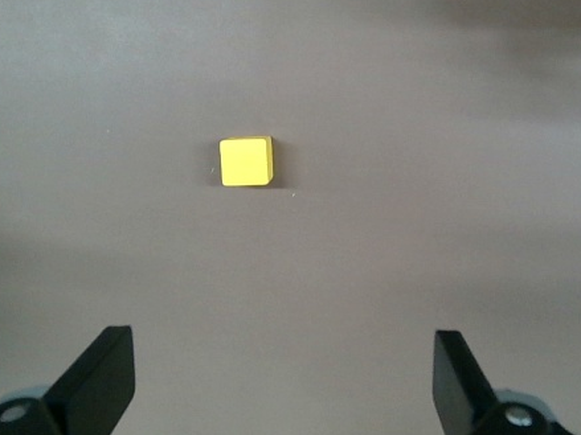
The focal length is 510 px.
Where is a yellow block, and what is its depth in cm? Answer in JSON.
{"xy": [246, 155], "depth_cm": 54.3}
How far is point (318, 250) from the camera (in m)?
0.606
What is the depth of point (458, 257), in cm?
60.2
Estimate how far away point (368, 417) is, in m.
0.627
